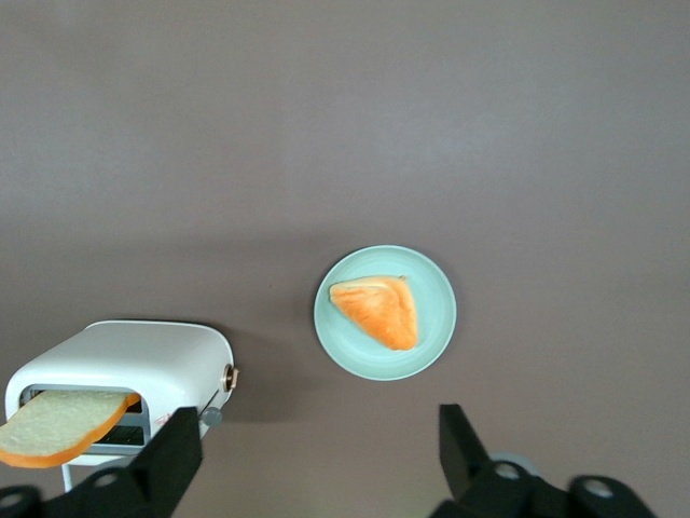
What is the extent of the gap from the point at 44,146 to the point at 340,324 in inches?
19.14

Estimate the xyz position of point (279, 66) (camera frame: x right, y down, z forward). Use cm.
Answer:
(-9.3, -25.9, 55.2)

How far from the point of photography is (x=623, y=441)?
2.132 ft

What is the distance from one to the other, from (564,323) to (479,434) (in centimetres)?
21.7

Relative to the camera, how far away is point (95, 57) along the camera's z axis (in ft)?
1.815

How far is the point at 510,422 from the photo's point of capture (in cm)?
64.6

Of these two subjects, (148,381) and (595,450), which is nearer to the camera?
(148,381)

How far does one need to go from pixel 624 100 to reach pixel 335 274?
45.9 cm

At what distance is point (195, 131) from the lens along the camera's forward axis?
0.570 m

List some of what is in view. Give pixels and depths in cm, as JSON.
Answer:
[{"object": "lever", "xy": [210, 413], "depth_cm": 50.6}]

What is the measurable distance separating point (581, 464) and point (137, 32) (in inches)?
35.97

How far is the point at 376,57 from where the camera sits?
0.549 meters

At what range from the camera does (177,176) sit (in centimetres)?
58.2

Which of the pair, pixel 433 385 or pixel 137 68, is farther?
pixel 433 385

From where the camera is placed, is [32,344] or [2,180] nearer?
[2,180]

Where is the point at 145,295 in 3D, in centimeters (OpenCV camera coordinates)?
(-30.4, 5.2, 61.5)

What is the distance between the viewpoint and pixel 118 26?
1.791 feet

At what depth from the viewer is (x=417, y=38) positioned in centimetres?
54.4
